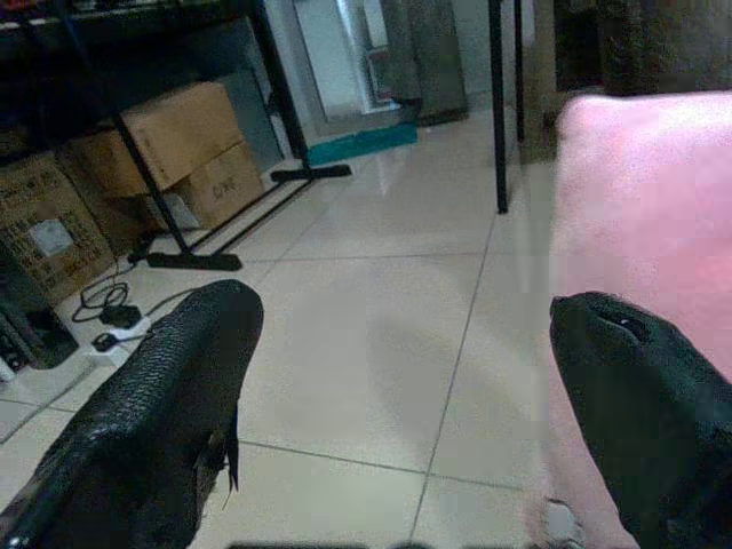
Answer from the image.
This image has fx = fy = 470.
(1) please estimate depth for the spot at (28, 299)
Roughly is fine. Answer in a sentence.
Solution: Along the camera's viewing axis, the spot at (28, 299) is 1.01 meters out.
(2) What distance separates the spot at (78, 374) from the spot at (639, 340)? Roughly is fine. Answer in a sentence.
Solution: From the spot at (78, 374) to the spot at (639, 340) it is 1.16 meters.
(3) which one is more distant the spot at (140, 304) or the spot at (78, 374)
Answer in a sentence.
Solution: Depth comparison of the spot at (140, 304) and the spot at (78, 374): the farther is the spot at (140, 304).
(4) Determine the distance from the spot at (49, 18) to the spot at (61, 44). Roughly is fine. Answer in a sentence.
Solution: A straight line from the spot at (49, 18) to the spot at (61, 44) would be 0.05 meters long.
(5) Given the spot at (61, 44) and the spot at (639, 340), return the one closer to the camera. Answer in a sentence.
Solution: Of the spot at (61, 44) and the spot at (639, 340), nearest the camera position is the spot at (639, 340).
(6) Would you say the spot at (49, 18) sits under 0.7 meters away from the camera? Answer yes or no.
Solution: no
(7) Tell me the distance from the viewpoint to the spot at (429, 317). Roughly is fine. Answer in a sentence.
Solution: The range from the camera to the spot at (429, 317) is 0.88 meters.
